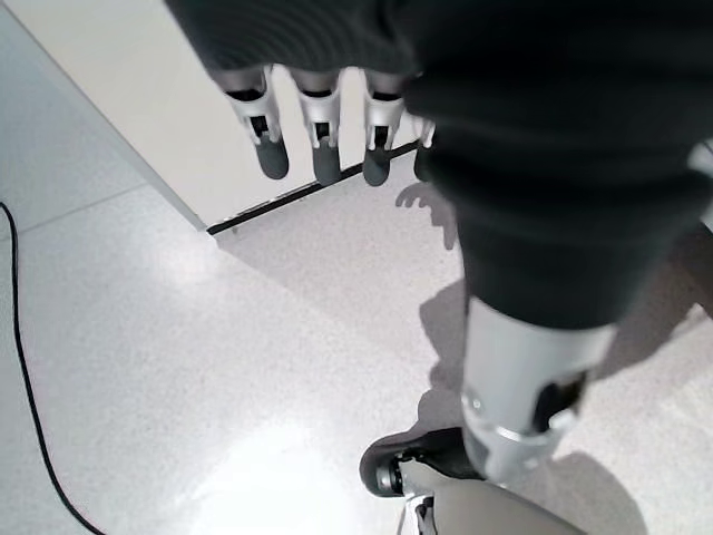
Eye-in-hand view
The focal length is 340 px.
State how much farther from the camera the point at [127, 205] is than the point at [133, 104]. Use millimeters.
261 mm
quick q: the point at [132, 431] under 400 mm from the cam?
no
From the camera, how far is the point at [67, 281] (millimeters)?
577 mm
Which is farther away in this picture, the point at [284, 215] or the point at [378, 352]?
the point at [284, 215]
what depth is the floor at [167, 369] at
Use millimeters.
524 mm
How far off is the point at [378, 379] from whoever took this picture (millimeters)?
507 mm
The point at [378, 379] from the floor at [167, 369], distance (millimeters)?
320 mm
